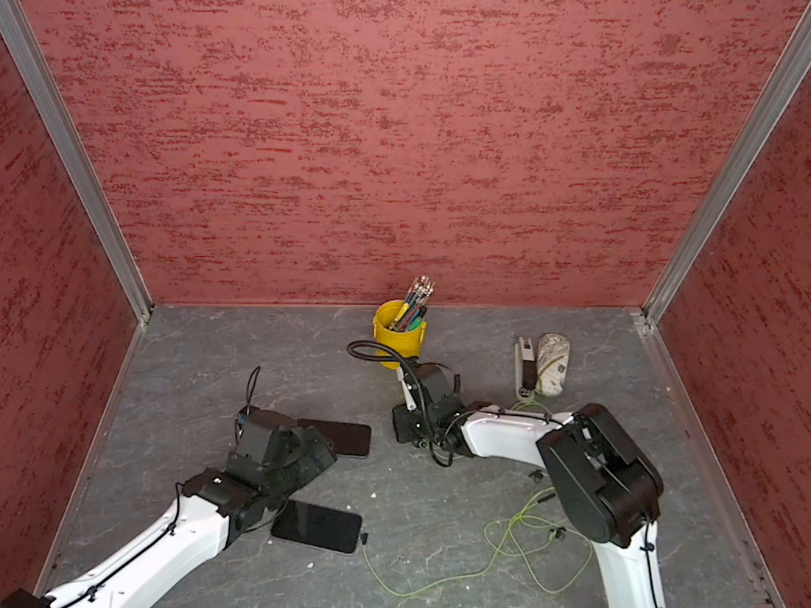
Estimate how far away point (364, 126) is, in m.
0.927
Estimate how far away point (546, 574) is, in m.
0.870
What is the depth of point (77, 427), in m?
1.017
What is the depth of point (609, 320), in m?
1.225
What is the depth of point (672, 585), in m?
0.860
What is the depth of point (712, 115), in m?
0.924
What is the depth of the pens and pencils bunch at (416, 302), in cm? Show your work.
True size ≈ 11.5 cm
Edges: (404, 329), (427, 275)
Size in the image = √((427 − 404)² + (329 − 275)²) = 59 px
Focal length ≈ 530 px
Depth = focal length × true size ÷ size in the image = 530 × 11.5 ÷ 59 = 103.3 cm
